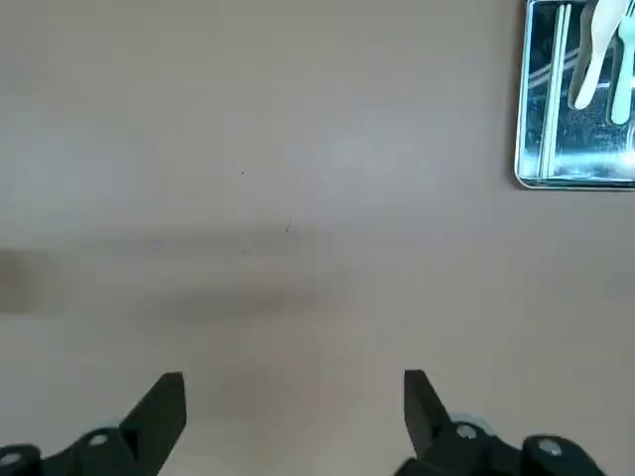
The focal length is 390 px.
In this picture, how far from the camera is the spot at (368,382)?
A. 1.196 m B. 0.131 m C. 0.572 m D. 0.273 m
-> C.
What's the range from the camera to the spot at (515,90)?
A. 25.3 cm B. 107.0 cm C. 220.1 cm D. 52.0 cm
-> D.
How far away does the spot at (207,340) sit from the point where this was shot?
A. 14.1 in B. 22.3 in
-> B.
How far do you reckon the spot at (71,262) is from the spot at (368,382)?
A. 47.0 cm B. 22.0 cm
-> A.
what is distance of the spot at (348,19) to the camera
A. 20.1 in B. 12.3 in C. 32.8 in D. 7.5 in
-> A.
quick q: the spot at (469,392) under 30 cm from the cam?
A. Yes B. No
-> B.
